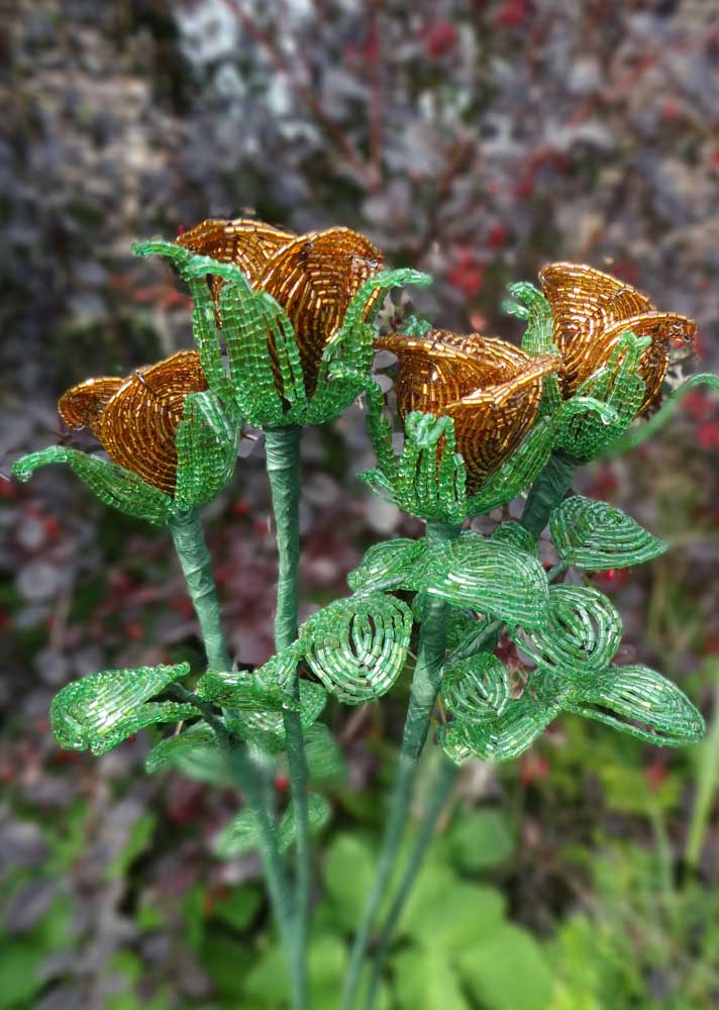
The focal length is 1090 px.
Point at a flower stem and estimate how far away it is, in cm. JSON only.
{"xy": [226, 738], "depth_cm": 30.9}
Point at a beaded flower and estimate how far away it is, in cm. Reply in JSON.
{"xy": [148, 439], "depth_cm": 28.0}
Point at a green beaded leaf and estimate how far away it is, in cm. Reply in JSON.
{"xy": [103, 482], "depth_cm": 27.9}
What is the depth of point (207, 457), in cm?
27.7
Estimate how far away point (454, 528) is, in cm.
27.6
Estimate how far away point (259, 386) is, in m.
0.258
